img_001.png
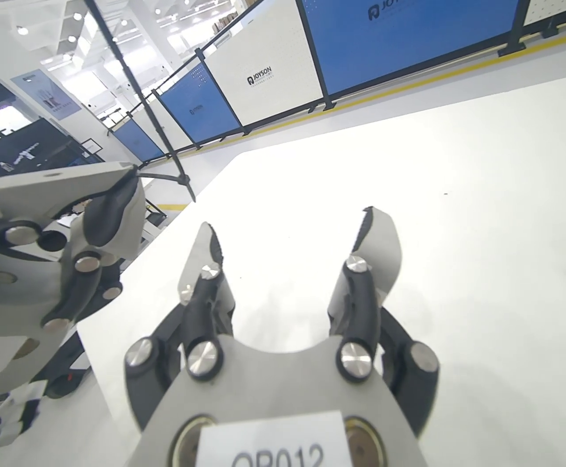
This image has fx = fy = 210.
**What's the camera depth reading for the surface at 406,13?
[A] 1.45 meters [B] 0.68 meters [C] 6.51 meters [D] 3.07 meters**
[A] 1.45 meters

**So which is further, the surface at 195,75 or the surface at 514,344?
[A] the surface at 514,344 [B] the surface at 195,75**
[B] the surface at 195,75

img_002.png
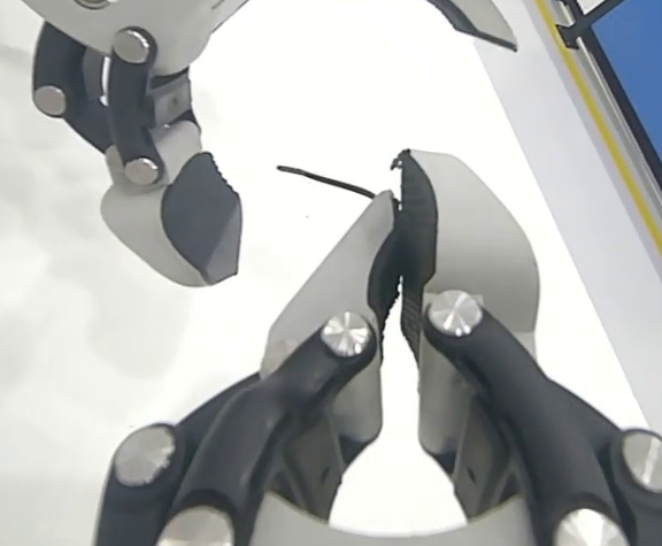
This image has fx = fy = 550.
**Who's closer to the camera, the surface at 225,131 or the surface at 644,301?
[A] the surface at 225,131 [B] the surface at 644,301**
[A] the surface at 225,131

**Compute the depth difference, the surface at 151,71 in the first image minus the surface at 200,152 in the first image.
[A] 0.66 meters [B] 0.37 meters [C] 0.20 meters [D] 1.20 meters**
[D] 1.20 meters

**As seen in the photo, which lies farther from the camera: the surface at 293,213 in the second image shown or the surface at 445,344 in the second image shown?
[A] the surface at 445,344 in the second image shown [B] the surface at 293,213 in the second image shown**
[B] the surface at 293,213 in the second image shown

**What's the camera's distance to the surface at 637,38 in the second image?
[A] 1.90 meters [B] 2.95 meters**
[A] 1.90 meters

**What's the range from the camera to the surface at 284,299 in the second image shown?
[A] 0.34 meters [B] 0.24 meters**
[A] 0.34 meters

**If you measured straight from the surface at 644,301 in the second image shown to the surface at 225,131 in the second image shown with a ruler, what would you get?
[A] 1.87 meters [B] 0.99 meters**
[A] 1.87 meters

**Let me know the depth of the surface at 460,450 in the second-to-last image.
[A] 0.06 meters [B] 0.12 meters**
[B] 0.12 meters

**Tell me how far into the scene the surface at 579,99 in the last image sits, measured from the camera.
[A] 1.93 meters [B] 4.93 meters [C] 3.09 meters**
[A] 1.93 meters

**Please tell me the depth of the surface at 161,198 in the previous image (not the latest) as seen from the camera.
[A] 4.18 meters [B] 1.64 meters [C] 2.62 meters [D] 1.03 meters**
[C] 2.62 meters

